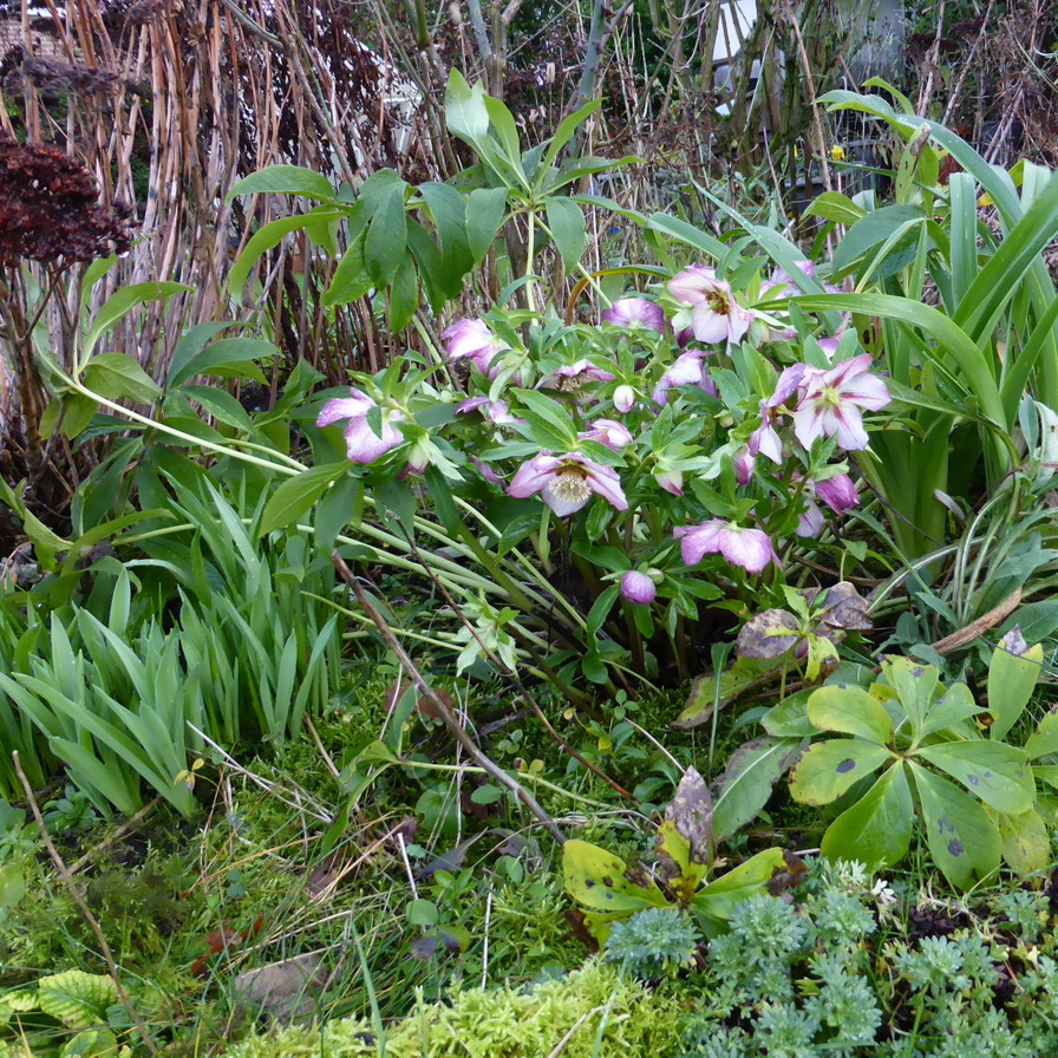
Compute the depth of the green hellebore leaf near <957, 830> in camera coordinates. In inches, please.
about 23.0 in

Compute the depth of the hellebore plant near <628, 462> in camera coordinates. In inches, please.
about 27.0 in

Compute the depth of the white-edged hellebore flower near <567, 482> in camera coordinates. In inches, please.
about 26.1 in

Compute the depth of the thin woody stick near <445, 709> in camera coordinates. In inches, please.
about 26.8 in

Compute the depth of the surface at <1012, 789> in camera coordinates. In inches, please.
about 23.0 in

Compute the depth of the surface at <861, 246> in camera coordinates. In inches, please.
about 32.5 in

